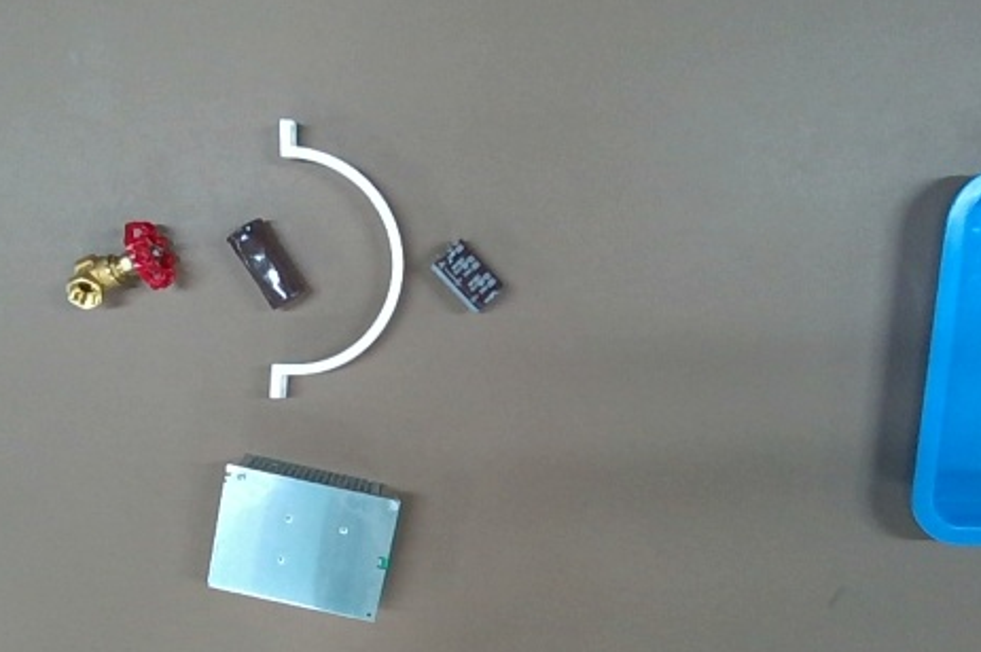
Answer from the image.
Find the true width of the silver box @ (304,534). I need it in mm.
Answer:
My estimate is 128 mm.
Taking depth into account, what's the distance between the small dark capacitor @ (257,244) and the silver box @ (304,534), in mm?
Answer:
That's roughly 213 mm.
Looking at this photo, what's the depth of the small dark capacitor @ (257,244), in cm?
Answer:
It's about 58.3 cm away.
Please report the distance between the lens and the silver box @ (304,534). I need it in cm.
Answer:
Approximately 60.6 cm.
